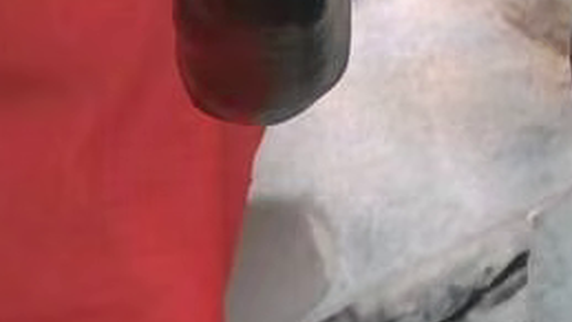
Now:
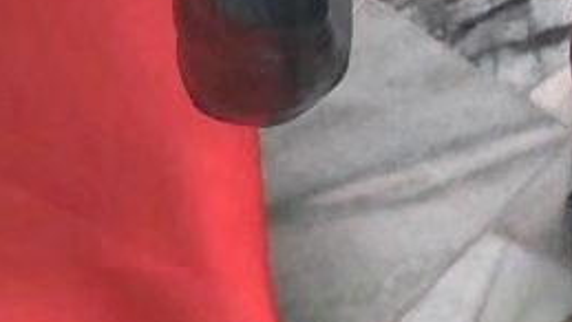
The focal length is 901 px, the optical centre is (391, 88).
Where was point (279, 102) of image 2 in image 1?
on the gripper
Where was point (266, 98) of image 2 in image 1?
on the gripper
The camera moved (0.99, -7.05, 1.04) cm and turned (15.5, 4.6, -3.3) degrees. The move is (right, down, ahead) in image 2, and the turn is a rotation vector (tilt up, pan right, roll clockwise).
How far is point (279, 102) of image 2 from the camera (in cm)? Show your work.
In image 1: it moves with the camera, so can't triangulate
Depth ≈ 9.3 cm
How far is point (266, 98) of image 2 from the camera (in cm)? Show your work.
In image 1: it moves with the camera, so can't triangulate
Depth ≈ 9.1 cm
